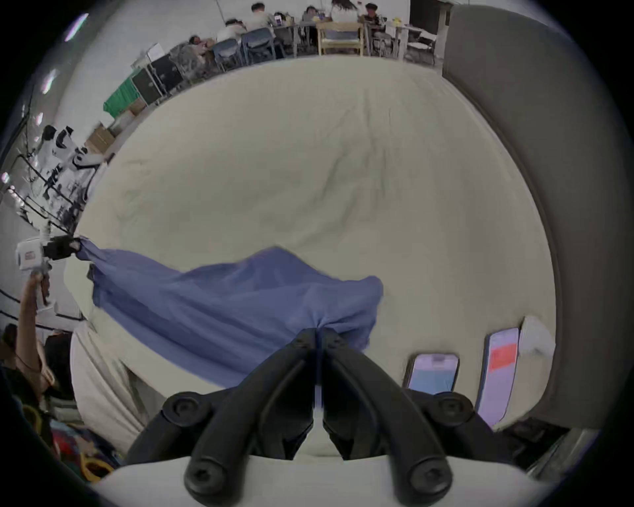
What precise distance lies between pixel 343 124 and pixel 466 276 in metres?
0.38

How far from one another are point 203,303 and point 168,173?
420 mm

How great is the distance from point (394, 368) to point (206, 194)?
423mm

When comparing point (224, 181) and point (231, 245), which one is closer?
point (231, 245)

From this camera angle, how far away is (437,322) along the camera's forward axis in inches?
8.07

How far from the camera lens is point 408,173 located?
28.6 cm

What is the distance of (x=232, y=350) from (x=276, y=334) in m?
0.06

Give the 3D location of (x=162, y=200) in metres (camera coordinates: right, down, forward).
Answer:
(-0.362, -0.125, 0.333)

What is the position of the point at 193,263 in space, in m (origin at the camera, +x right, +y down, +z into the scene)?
(-0.202, 0.016, 0.265)

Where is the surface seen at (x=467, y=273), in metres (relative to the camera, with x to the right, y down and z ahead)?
(0.221, 0.029, 0.219)

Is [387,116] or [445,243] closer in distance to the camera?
[445,243]

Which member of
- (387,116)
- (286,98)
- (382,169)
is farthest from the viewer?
(286,98)

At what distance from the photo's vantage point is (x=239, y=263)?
0.23 meters

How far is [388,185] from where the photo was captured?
28.0 cm

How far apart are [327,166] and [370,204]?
0.10 m

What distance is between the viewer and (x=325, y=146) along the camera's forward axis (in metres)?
0.33

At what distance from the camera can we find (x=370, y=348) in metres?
0.20

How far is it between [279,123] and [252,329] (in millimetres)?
437

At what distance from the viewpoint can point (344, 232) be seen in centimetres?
25.7

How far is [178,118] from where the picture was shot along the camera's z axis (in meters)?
0.53

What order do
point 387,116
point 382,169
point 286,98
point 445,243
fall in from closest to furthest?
point 445,243 → point 382,169 → point 387,116 → point 286,98

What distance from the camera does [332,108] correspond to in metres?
0.38

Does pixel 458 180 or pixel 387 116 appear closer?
pixel 458 180
